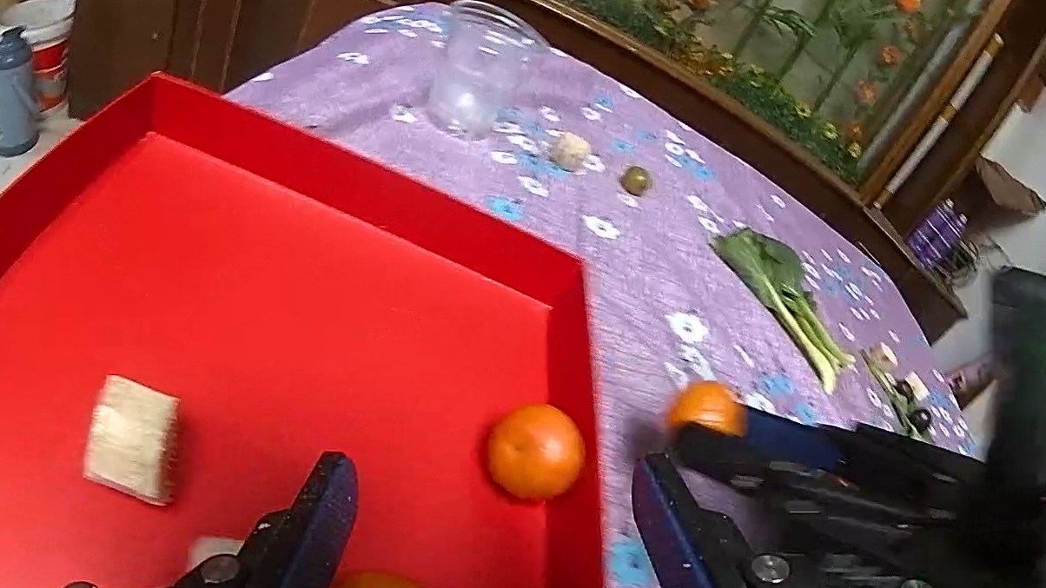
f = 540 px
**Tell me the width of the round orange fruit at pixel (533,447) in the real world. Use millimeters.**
Approx. 34 mm

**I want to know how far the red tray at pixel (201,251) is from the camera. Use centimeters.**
Approx. 18.9 cm

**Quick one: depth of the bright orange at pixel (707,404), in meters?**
Approx. 0.200 m

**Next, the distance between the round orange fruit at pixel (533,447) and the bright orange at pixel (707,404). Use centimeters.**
Approx. 7.6 cm

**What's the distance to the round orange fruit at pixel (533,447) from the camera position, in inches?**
Approx. 6.9 in

